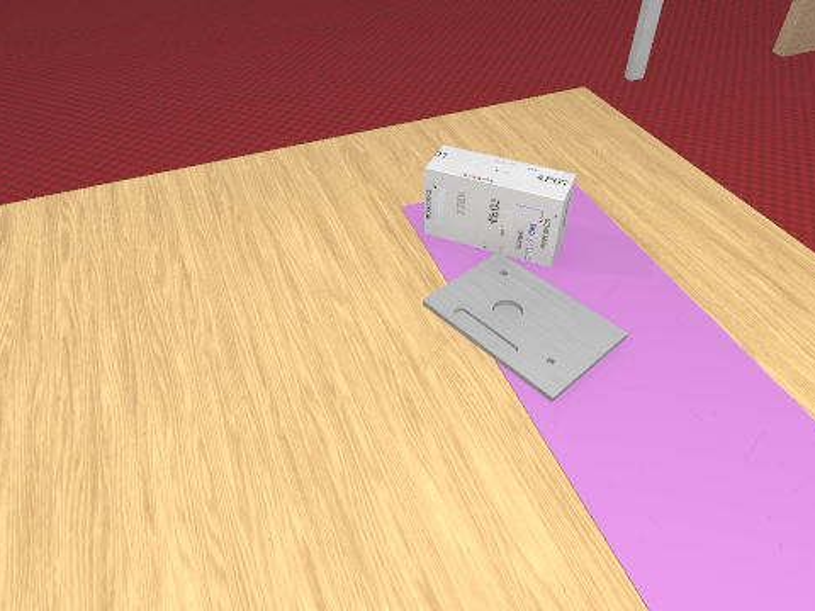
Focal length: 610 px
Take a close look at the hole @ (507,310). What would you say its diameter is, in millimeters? 33
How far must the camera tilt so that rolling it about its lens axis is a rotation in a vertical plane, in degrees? 44
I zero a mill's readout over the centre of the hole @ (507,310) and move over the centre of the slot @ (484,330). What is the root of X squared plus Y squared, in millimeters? 41
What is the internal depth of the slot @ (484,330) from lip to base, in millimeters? 4
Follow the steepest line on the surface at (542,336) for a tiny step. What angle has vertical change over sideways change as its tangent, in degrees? 0
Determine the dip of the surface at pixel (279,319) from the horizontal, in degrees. 0
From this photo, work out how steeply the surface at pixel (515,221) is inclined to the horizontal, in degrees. 90
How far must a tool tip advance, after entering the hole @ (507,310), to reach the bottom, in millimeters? 7
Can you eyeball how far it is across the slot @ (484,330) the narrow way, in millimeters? 15
